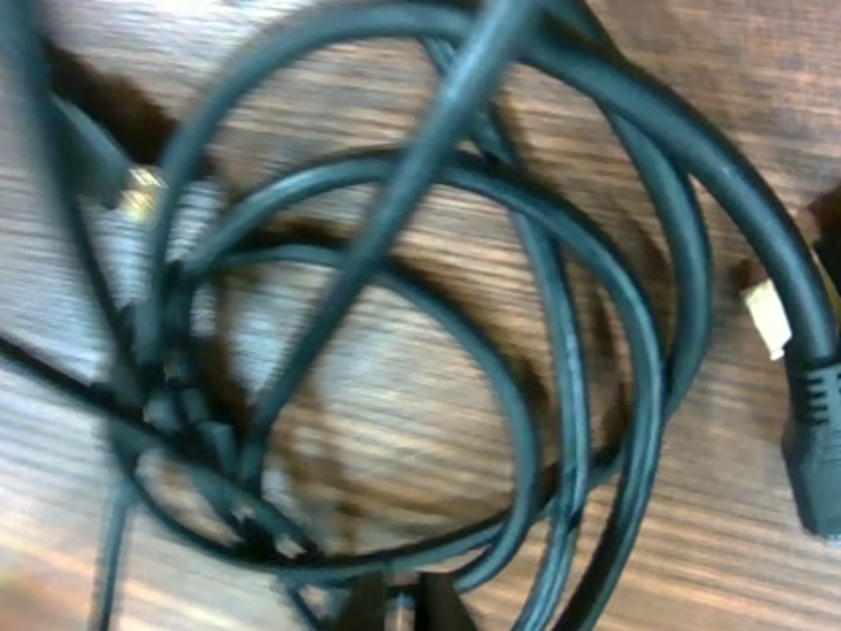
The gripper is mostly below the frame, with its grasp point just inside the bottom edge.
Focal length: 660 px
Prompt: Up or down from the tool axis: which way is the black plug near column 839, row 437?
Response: It's up.

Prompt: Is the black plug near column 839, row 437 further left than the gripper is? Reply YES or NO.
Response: NO

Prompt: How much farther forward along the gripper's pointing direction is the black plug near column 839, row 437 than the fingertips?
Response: The black plug near column 839, row 437: 10 mm.

